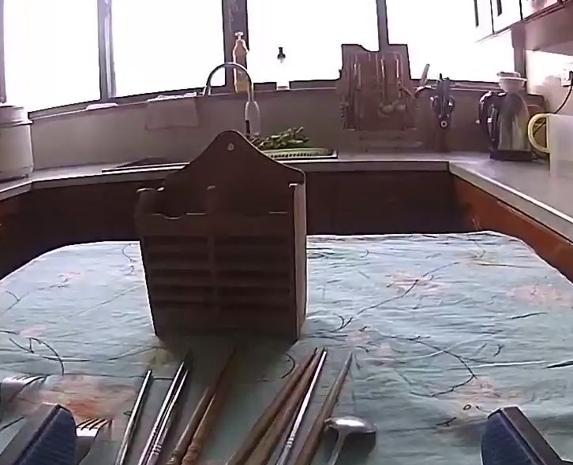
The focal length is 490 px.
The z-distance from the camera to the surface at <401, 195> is 1463 millimeters.
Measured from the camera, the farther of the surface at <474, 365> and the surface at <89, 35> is the surface at <89, 35>.
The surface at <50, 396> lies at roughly 336 millimeters from the camera.
